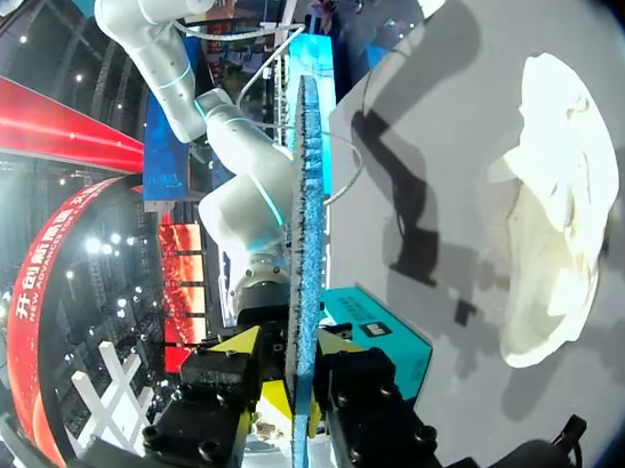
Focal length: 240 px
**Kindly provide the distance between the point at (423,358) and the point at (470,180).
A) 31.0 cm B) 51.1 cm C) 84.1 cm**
A) 31.0 cm

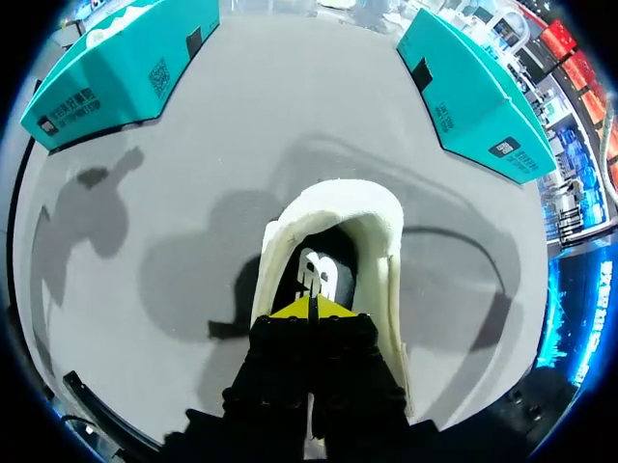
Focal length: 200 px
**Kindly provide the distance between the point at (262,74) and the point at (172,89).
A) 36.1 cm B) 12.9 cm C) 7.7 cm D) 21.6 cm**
B) 12.9 cm

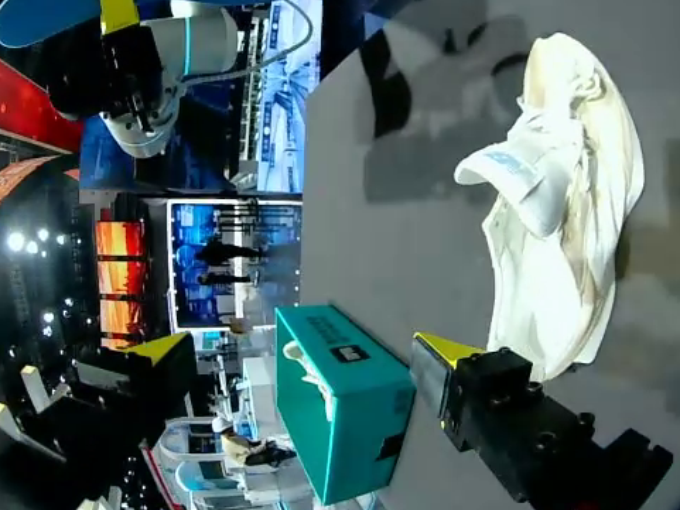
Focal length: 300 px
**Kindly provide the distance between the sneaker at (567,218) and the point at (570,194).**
1.4 cm

